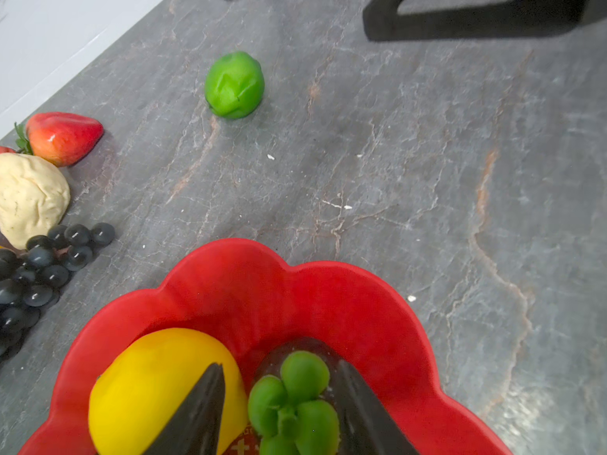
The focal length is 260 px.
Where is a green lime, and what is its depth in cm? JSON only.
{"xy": [235, 75], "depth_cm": 24.8}
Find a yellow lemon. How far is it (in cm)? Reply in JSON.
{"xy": [139, 392], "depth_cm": 12.8}
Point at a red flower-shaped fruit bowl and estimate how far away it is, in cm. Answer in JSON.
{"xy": [230, 293], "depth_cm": 17.8}
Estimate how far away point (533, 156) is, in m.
0.195
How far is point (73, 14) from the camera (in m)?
0.410
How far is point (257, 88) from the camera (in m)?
0.261
